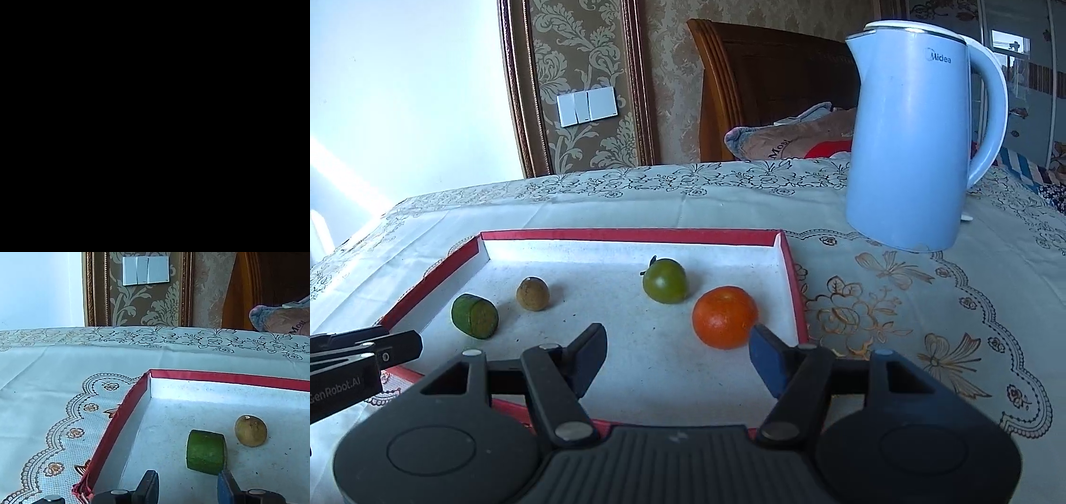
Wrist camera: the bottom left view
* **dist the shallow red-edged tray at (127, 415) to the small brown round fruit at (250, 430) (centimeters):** 11
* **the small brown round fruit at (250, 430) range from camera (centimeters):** 25
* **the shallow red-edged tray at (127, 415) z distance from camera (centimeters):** 27
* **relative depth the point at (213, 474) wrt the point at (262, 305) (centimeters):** -95
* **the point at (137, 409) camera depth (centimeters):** 30
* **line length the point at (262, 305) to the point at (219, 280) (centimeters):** 21
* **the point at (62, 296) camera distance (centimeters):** 82
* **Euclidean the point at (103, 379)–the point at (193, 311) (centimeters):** 85
